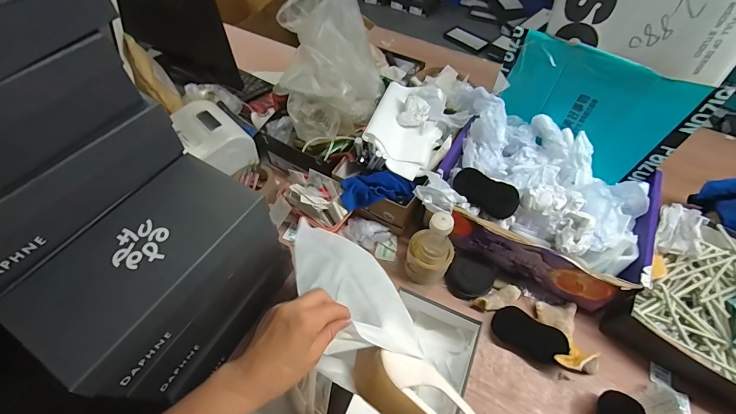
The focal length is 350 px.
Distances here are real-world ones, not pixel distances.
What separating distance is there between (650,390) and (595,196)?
0.342 meters

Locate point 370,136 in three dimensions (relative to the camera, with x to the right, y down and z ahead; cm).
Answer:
(0.6, -14.5, 71.3)

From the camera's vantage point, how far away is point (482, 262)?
2.358 feet

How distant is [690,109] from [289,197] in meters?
0.757

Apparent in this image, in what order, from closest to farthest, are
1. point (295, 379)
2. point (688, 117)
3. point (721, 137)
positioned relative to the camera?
point (295, 379)
point (688, 117)
point (721, 137)

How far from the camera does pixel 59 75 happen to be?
381 millimetres

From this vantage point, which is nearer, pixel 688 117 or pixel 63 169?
pixel 63 169

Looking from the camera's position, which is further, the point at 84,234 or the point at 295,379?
the point at 84,234

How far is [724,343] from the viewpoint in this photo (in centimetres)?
60.6

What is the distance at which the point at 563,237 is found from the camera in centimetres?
58.9

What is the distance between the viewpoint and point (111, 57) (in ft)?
1.378

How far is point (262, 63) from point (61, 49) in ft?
2.560

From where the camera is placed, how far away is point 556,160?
2.378ft

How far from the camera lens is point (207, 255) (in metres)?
0.455

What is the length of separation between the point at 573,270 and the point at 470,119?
1.212 feet

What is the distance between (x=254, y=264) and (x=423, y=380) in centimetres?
33.4

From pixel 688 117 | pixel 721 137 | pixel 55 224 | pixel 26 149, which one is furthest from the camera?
pixel 721 137

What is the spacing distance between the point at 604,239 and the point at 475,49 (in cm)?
211.0

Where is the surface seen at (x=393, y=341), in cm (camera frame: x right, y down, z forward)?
(3.0, 15.9, 41.0)

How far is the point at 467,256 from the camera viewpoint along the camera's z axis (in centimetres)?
72.8

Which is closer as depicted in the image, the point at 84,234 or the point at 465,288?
the point at 84,234

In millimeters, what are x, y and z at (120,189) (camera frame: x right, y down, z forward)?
(-346, -25, 485)

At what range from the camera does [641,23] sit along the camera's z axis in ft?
1.810
